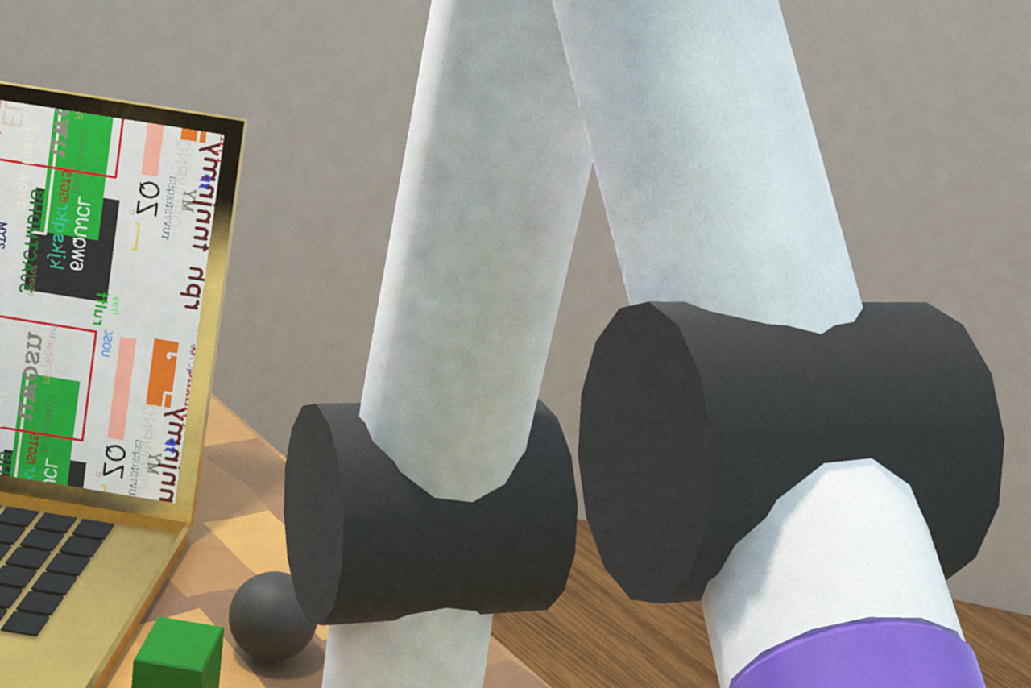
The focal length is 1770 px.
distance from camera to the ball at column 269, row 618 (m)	0.772
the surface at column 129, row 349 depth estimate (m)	0.873
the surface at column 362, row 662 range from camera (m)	0.634
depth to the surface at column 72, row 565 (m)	0.825
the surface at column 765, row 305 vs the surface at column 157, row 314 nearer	surface at column 765, row 305
